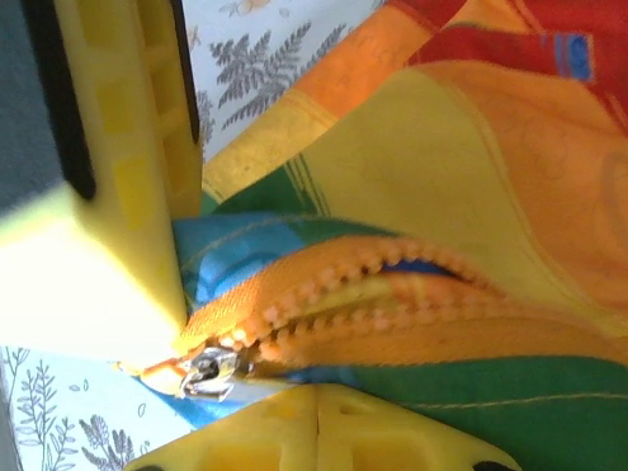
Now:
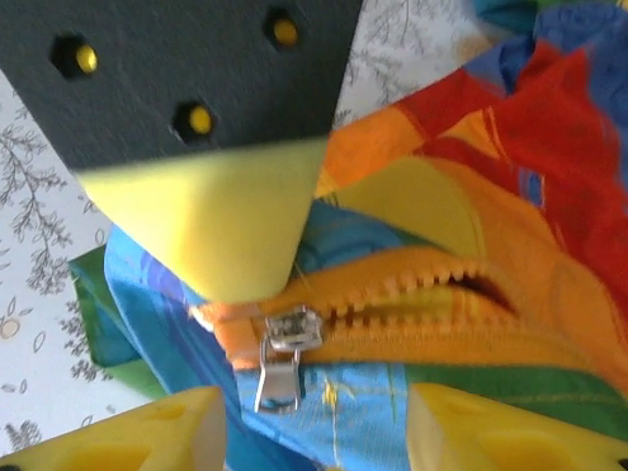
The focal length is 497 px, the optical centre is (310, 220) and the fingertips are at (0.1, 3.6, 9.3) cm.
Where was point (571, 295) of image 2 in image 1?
out of view
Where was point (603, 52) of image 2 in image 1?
out of view
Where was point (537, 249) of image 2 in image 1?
[577, 143]
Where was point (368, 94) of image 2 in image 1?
out of view
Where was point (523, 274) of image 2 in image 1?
[561, 181]
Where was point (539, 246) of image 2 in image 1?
[581, 139]
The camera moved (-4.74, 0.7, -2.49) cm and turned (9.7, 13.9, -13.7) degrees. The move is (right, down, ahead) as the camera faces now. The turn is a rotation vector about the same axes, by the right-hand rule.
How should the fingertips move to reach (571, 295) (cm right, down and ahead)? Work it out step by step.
In image 1: out of view, so can't triangulate
Estimated depth ~ 20.3 cm
Right of the camera = (x - centre x) * depth / focal length = (571 - 310) * 20.3 / 497 = 10.7 cm
Down from the camera = (y - centre y) * depth / focal length = (295 - 220) * 20.3 / 497 = 3.1 cm
Offset = (right, down, depth) - fingertips = (10.7, 3.1, 20.3) - (0.1, 3.6, 9.3) = (10.6, -0.5, 11.0) cm
Would closing now pinch that exact spot? no
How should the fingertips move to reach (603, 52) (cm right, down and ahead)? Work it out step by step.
In image 1: out of view, so can't triangulate
Estimated depth ~ 25.8 cm
Right of the camera ~ 15.4 cm
Down from the camera ~ -8.8 cm
Offset = (right, down, depth) - fingertips = (15.4, -8.8, 25.8) - (0.1, 3.6, 9.3) = (15.3, -12.4, 16.5) cm
Would closing now pinch that exact spot? no
